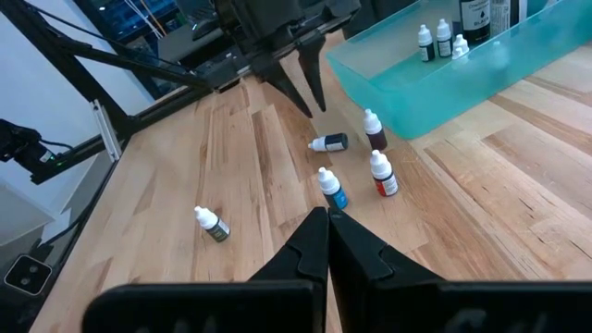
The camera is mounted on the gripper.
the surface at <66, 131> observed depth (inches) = 99.9
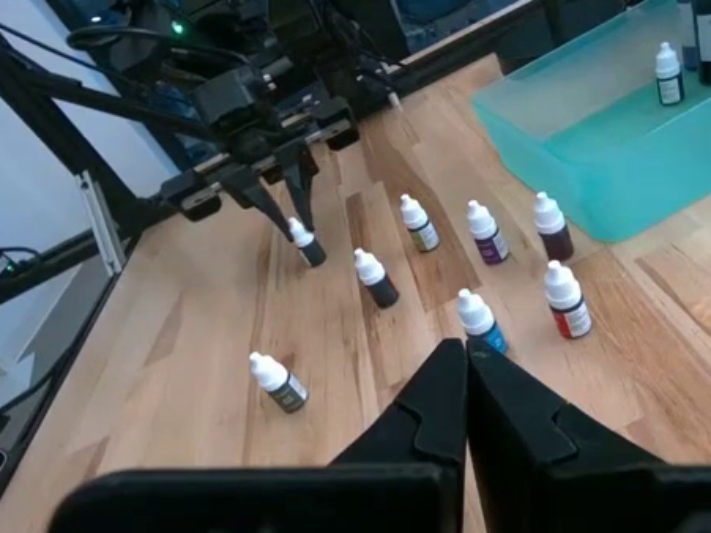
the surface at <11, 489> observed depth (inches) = 17.0
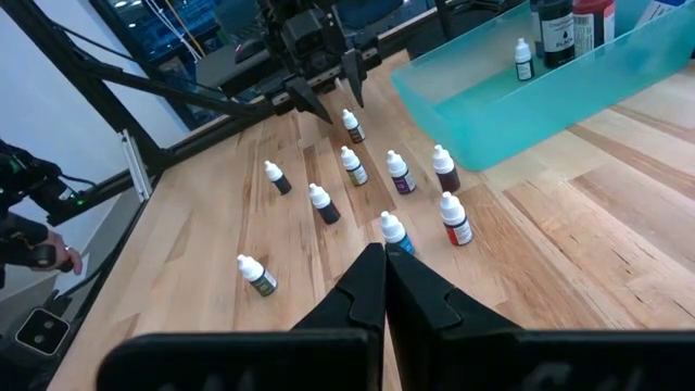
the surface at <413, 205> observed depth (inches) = 13.7
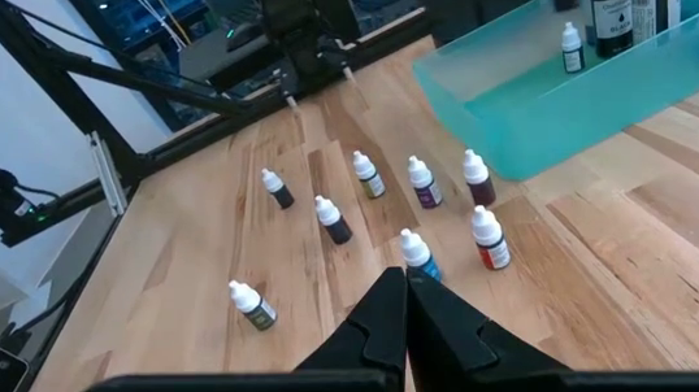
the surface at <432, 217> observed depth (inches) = 13.9
